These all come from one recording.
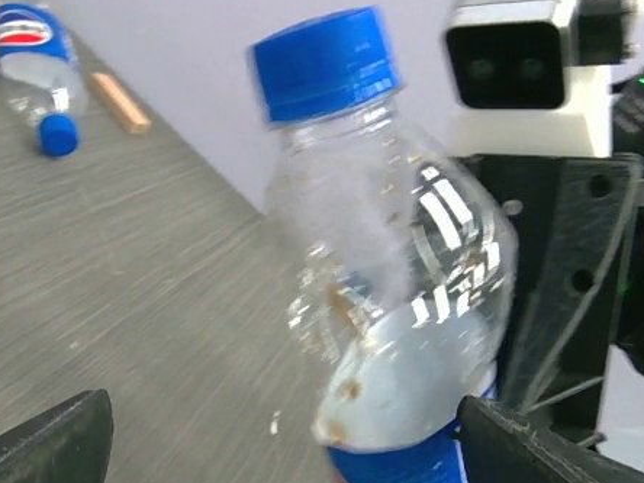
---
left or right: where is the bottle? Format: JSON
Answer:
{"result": "left"}
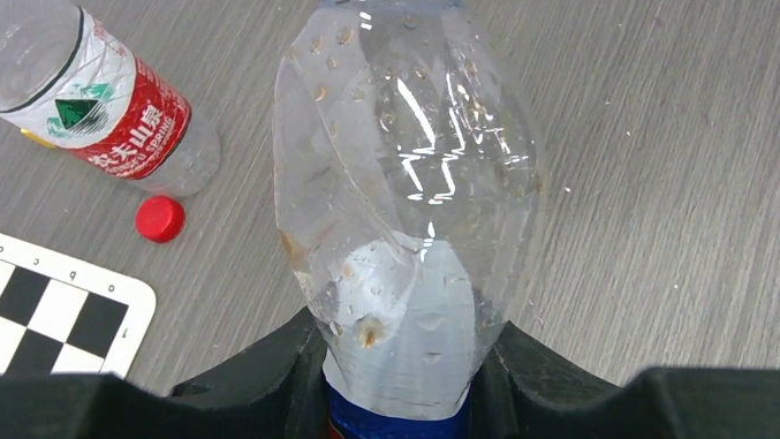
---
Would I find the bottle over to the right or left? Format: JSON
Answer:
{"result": "left"}
